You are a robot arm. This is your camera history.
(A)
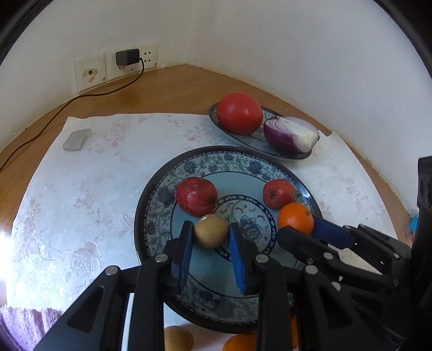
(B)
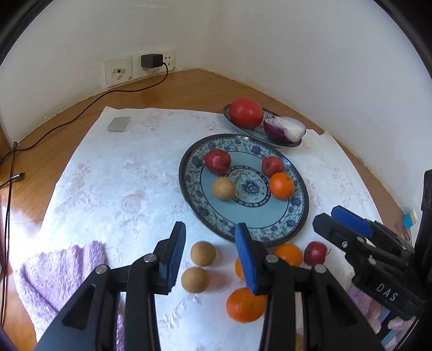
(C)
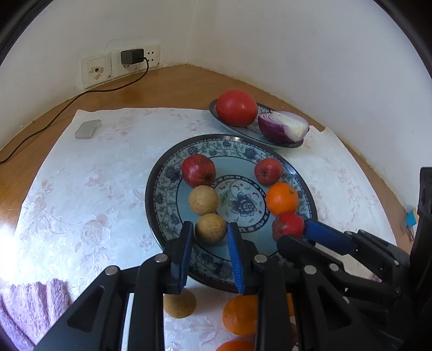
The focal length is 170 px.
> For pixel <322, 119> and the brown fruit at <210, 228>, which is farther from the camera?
pixel <322, 119>
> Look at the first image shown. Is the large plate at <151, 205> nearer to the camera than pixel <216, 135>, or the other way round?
large plate at <151, 205>
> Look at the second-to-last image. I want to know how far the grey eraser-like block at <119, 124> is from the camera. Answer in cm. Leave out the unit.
24.4
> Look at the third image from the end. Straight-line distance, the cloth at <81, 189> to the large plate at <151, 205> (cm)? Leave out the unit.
8.8
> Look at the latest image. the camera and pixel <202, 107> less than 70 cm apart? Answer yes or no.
Yes.
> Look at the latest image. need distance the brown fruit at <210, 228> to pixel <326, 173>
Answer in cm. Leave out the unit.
24.0
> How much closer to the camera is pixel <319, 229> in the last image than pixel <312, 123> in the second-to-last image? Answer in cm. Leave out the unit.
32.3
